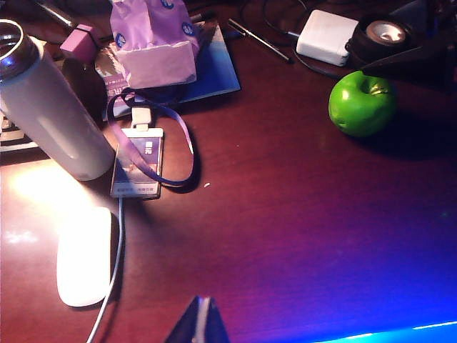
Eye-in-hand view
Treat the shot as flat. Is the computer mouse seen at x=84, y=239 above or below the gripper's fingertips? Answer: above
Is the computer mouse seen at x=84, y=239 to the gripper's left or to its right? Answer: left
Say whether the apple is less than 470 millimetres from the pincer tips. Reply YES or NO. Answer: YES
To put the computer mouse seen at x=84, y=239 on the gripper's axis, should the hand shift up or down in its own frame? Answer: down
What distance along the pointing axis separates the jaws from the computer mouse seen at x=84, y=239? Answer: ~227 millimetres
